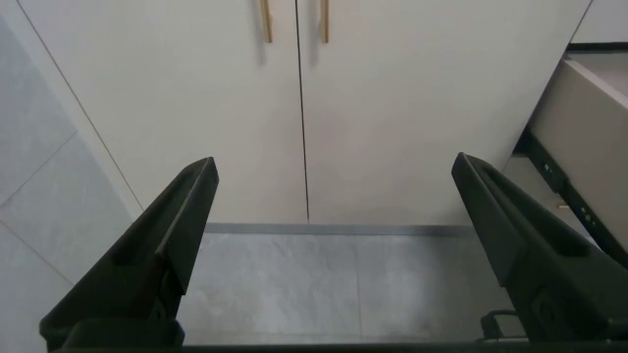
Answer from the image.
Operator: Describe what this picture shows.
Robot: Two dark gripper fingers frame the view of a pale double-door cabinet with gold-coloured handles, with a grey tiled floor below it and what looks like an open drawer at the right.
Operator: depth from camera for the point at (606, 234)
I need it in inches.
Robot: The depth of the point at (606, 234) is 16.7in.
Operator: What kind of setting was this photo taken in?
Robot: It is an indoor space with fitted cabinets.
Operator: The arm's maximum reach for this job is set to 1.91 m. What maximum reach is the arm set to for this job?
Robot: The arm's maximum reach is set to 1.91 m.
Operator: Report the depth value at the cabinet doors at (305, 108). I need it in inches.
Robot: The cabinet doors at (305, 108) appear at a camera distance of 21.4in.
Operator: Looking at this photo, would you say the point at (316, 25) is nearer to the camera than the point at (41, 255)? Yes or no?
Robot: yes
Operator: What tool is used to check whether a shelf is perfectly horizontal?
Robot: A spirit level
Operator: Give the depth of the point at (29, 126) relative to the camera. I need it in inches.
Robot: The depth at the point at (29, 126) is 19.5in.
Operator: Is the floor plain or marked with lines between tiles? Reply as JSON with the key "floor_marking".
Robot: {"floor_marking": "lines between tiles"}
